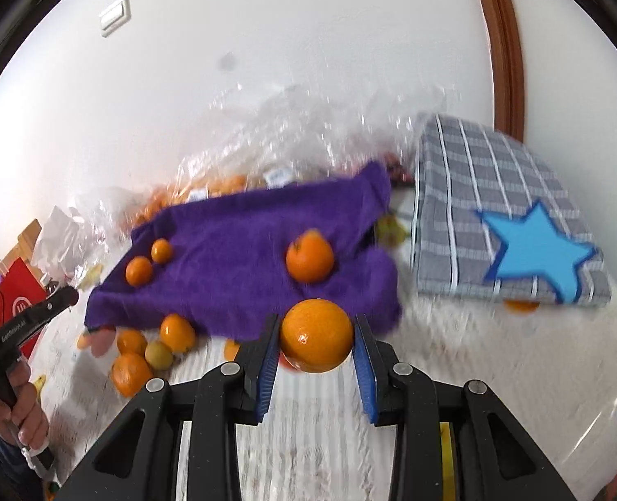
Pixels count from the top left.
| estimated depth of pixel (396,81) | 38.5 centimetres |
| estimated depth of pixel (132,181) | 50.2 centimetres |
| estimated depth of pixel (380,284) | 17.4 centimetres |
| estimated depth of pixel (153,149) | 45.9 centimetres |
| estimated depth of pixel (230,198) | 35.6 centimetres |
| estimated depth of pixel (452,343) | 15.7 centimetres |
